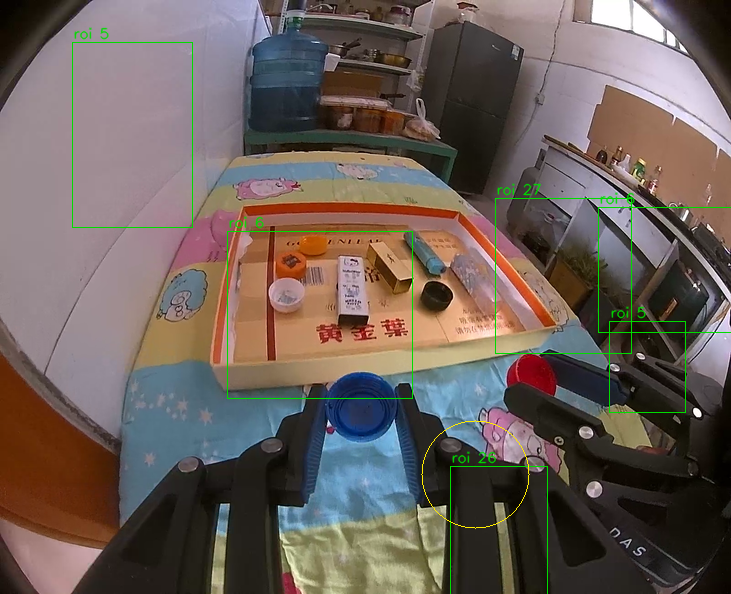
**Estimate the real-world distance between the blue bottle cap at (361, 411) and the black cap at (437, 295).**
~17.8cm.

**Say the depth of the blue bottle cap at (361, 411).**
~11.8cm.

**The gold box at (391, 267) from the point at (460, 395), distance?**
~13.5cm.

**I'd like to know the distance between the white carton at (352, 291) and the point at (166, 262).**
~22.2cm.

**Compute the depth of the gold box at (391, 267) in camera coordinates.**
~26.5cm.

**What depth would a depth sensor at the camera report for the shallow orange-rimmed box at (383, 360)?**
~18.7cm.

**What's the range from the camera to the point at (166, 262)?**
~26.2cm.

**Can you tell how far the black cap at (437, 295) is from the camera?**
~26.7cm.

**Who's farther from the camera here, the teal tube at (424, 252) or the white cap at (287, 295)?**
The teal tube.

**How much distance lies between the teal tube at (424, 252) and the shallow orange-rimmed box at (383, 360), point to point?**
~16.3cm.

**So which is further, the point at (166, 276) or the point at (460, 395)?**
The point at (166, 276).

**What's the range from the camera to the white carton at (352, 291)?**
~24.3cm.

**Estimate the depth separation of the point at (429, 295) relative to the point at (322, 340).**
~3.8cm.

